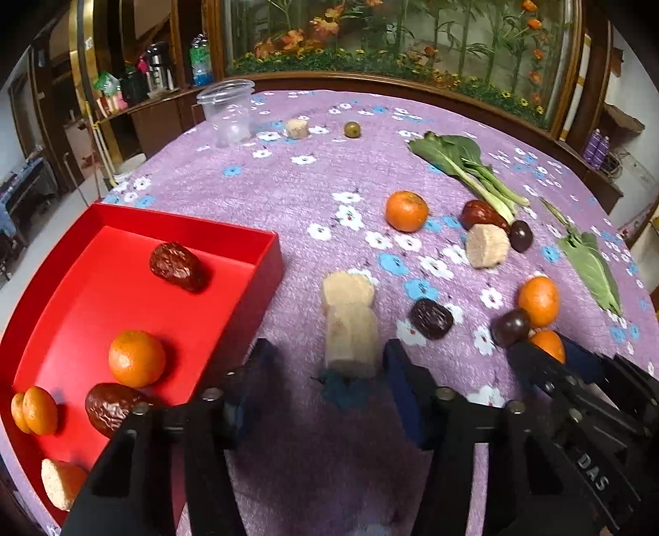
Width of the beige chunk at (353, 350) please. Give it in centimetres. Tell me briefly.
That'd be about 2.5 cm.
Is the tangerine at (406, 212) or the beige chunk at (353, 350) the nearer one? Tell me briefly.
The beige chunk is closest.
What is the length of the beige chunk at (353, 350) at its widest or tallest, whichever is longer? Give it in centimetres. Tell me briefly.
around 3.7 cm
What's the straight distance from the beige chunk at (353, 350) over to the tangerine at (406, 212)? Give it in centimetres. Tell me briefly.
roughly 11.4 cm
